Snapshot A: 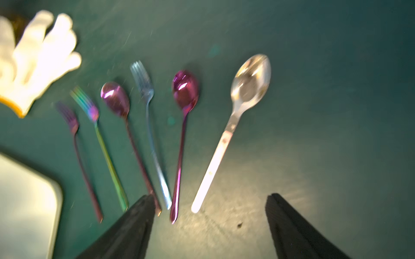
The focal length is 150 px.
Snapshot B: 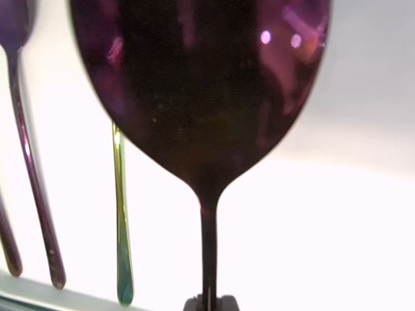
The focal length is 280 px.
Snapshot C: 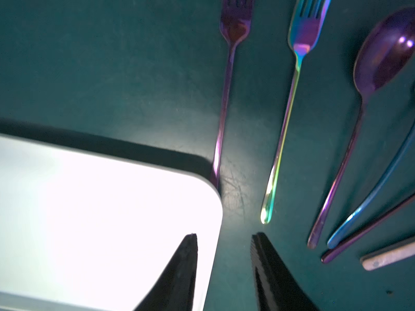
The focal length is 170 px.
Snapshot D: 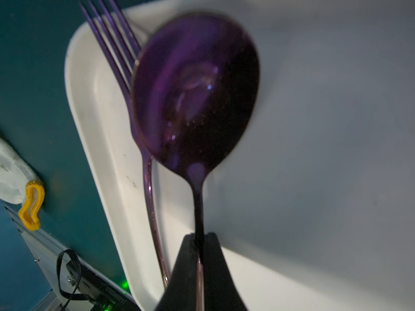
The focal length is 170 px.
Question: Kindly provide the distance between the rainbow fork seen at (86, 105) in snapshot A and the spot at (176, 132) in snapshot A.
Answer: about 18.6 cm

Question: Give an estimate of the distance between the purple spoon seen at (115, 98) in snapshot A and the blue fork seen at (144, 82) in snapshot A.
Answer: about 5.2 cm

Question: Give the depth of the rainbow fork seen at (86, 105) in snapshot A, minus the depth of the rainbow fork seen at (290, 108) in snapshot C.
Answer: 12.4 cm

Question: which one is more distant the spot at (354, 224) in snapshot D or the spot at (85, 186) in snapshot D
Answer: the spot at (85, 186) in snapshot D

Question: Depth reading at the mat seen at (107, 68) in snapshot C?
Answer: about 15.0 cm

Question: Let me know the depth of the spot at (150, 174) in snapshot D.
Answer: about 9.2 cm

